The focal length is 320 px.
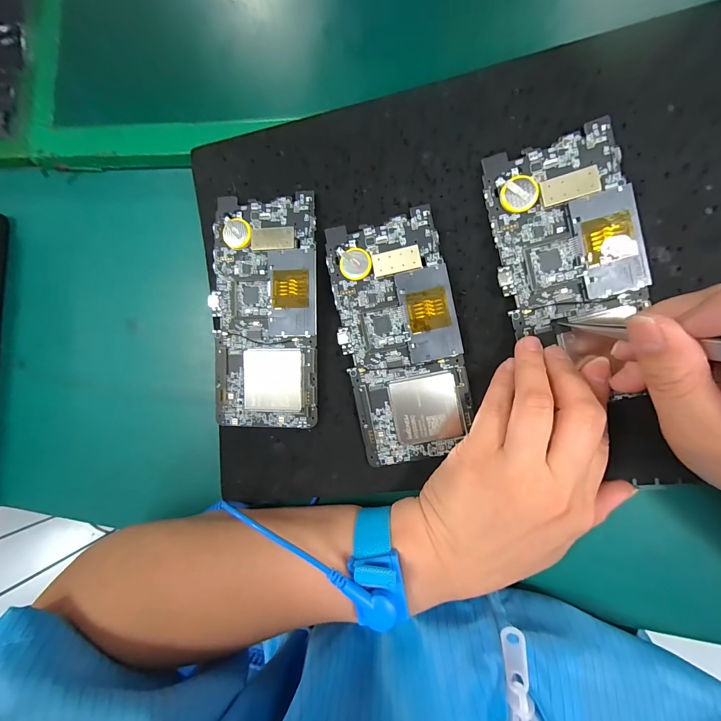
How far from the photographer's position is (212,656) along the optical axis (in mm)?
181

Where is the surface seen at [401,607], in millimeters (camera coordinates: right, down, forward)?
(20, 124, 162)

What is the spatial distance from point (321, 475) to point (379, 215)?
0.18m

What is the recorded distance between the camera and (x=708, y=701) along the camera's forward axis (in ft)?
0.54

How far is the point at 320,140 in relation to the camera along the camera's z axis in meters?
0.21

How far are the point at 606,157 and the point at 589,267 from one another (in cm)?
6.0

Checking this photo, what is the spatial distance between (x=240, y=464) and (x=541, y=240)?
0.24m

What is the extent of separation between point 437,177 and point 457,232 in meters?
0.04

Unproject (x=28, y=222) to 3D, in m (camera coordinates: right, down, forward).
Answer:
(-0.282, -0.117, 0.275)

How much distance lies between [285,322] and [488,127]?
0.17m

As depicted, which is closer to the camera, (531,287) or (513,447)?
(513,447)

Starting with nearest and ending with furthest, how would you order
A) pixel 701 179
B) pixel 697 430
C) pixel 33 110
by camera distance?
pixel 697 430
pixel 701 179
pixel 33 110

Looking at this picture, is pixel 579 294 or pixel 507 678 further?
pixel 579 294

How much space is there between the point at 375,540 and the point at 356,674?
0.07 meters

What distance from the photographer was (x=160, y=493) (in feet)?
1.20

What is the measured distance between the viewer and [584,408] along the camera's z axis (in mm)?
157

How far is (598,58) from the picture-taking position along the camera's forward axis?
17.6 cm

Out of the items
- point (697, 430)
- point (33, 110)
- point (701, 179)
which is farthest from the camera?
point (33, 110)

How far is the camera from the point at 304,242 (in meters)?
0.22

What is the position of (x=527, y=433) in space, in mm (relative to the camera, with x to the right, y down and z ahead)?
(82, 36, 160)

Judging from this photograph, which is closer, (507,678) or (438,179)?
(507,678)

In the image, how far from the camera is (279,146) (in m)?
0.22

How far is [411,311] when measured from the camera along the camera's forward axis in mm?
205
